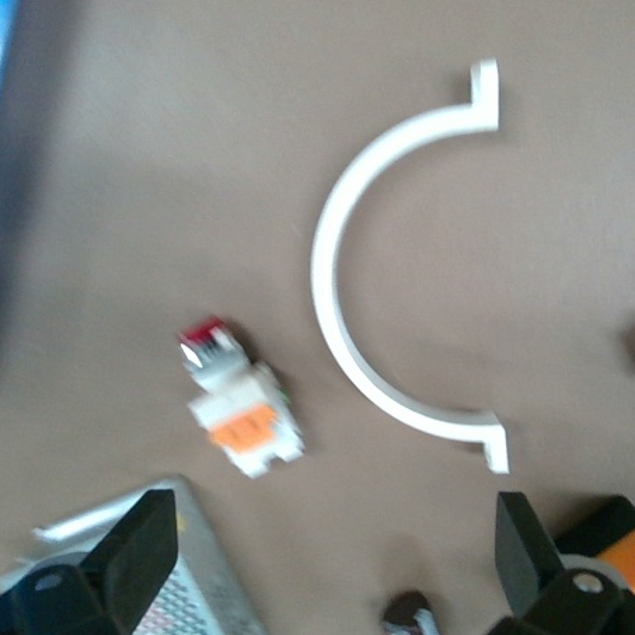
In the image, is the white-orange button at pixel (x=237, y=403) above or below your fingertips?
above

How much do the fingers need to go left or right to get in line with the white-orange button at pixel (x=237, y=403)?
5.6 cm left

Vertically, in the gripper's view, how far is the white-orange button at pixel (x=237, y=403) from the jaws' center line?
1.0 cm up

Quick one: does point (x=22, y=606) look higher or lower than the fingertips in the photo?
lower

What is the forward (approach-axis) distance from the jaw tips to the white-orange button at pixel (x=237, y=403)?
roughly 10.7 cm

